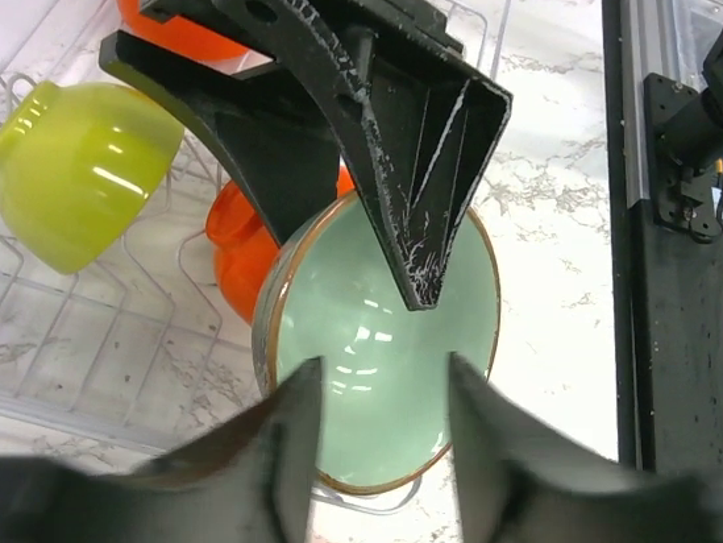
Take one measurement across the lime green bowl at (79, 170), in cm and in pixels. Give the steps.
Actual size ≈ 7.4 cm
Edges: (12, 113), (138, 213)
Size in the image = √((138 - 12)² + (213 - 113)²) = 161 px
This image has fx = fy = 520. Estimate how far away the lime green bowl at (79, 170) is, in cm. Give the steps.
Distance = focal length · actual size / size in the image = 520 · 7.4 / 161 = 23.9 cm
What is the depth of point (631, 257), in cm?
49.0
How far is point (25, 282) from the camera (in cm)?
32.0
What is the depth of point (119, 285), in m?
0.336
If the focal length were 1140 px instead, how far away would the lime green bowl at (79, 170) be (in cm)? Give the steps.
Distance = focal length · actual size / size in the image = 1140 · 7.4 / 161 = 52.4 cm
